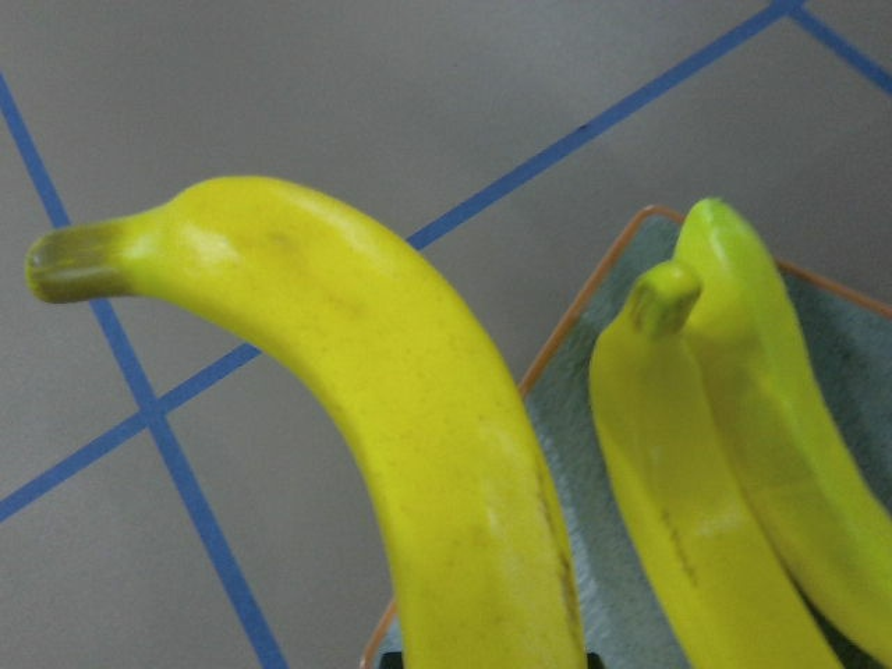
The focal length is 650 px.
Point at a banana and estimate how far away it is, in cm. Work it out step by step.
Location: (265, 257)
Edges: (160, 206), (582, 630)
Span in pixels = √((582 − 160)² + (630 − 206)²) = 598 px
True span ≈ 12.3 cm
Distance = focal length × true span / span in pixels = 650 × 12.3 / 598 = 13.4 cm
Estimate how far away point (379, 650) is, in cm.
21.3
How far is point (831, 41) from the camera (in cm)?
33.9
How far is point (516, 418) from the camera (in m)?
0.121
